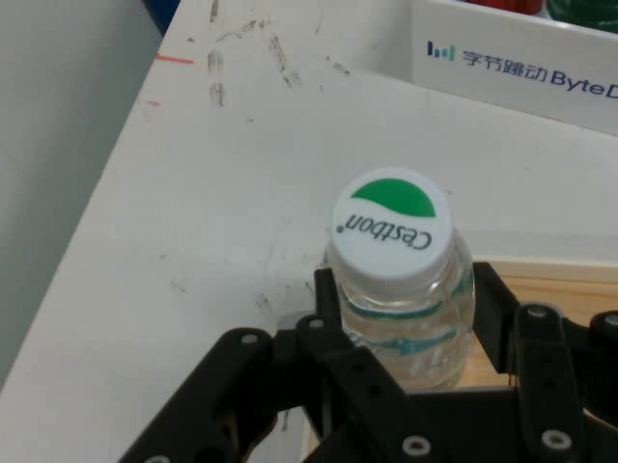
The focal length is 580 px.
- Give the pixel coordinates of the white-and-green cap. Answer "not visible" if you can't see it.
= [392, 230]
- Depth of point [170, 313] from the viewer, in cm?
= 35.7
